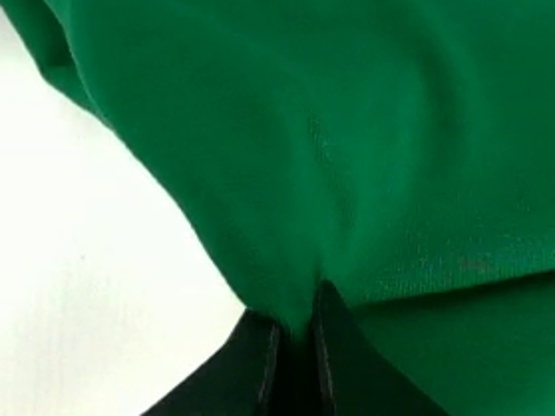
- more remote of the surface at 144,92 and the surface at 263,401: the surface at 144,92
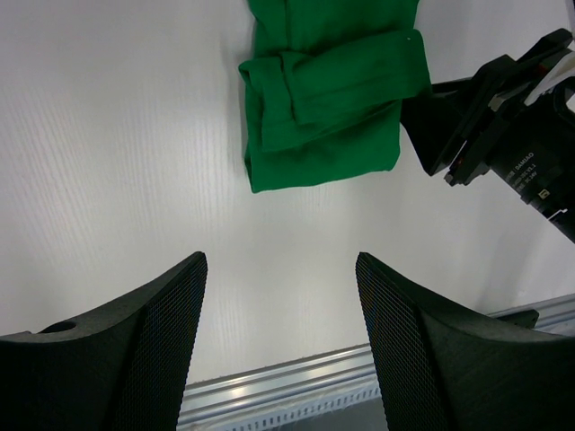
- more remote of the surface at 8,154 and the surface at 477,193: the surface at 477,193
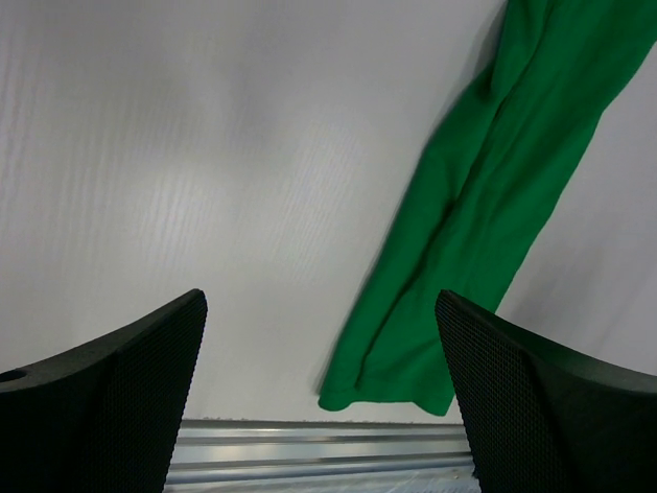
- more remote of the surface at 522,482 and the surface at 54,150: the surface at 54,150
